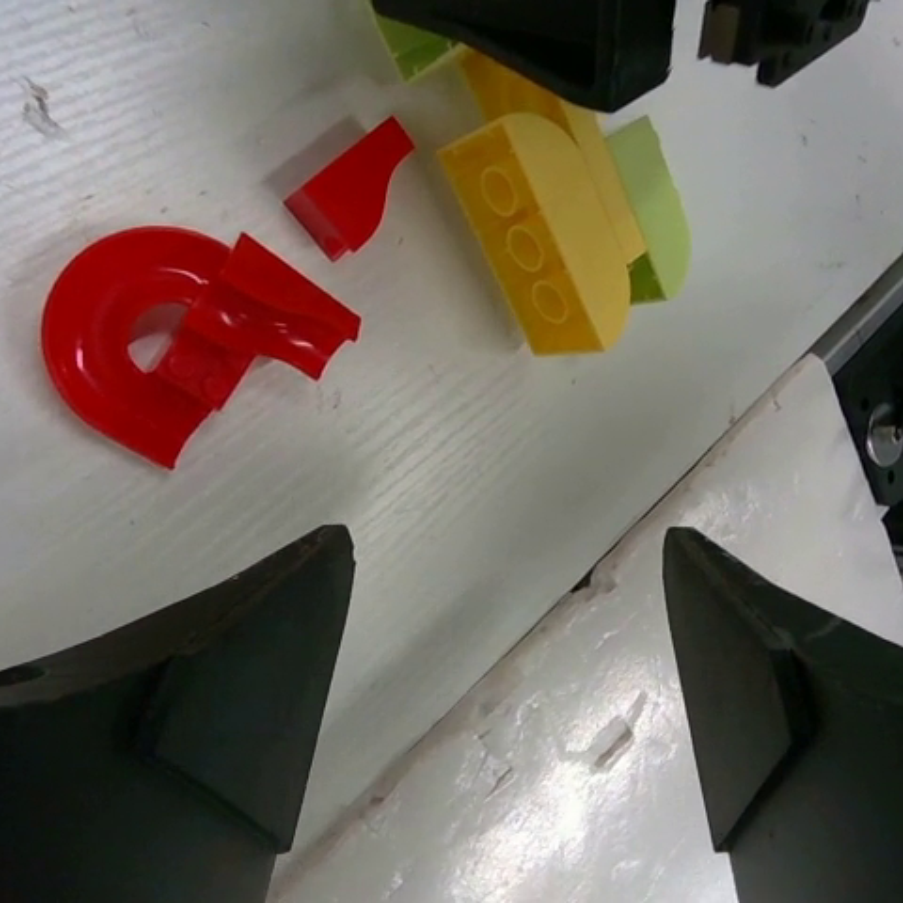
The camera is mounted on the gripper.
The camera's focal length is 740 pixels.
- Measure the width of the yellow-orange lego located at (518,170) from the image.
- about 1.3 inches
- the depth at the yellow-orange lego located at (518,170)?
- about 7.0 inches
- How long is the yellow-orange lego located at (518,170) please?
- about 2.4 inches
